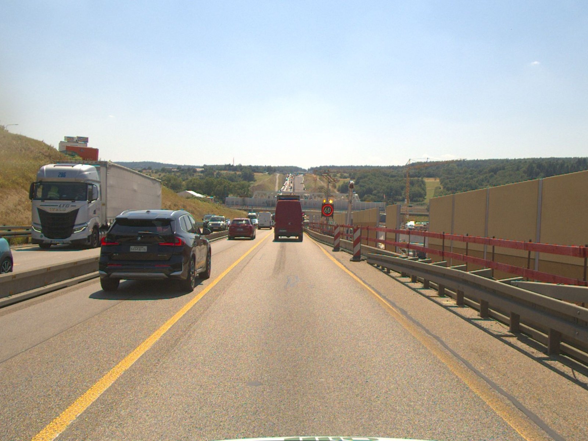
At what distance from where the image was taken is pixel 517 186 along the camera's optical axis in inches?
829

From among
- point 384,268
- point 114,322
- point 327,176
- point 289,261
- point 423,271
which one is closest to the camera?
point 114,322

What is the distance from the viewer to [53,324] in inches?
333

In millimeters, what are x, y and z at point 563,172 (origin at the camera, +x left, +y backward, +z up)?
(-7956, -17433, 1335)

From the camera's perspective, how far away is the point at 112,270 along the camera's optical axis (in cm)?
1082

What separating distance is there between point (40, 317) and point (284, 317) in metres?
3.70

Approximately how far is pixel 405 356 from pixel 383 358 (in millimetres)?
391

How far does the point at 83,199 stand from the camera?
1067 inches

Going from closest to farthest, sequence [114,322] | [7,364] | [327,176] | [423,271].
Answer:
[7,364] → [114,322] → [423,271] → [327,176]

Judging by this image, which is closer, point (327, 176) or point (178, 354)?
point (178, 354)

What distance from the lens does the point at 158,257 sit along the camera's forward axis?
10.9m

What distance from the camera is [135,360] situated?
638cm

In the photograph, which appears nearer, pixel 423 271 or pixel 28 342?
pixel 28 342

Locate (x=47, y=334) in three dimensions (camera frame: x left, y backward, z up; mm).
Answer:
(3166, -7680, -1397)

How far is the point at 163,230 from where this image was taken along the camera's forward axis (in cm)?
1099

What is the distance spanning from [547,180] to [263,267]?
30.5 feet

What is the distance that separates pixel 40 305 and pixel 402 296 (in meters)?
6.60

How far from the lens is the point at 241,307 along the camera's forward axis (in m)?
10.1

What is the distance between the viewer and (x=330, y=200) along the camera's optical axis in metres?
67.4

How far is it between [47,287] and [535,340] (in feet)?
29.1

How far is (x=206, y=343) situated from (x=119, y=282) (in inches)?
179

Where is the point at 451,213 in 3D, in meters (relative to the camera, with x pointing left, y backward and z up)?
(-7.83, -29.38, 0.33)

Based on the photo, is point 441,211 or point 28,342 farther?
point 441,211
